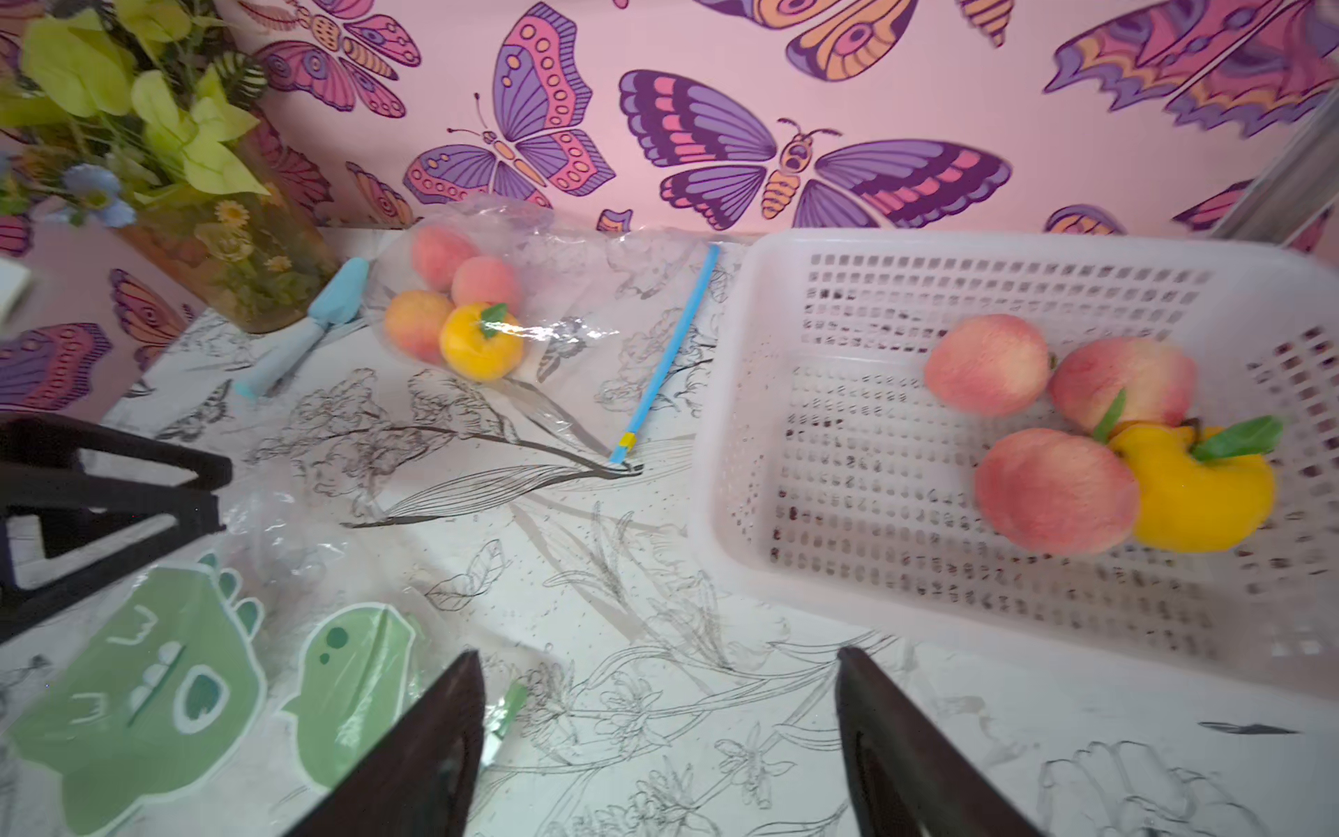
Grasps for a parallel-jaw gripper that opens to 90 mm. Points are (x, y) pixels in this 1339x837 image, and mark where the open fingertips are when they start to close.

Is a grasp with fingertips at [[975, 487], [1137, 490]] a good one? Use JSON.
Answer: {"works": false, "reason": "blocked"}

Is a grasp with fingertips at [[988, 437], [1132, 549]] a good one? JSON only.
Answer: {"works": true}

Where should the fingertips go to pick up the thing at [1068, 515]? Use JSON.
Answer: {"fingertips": [[992, 436], [1116, 563]]}

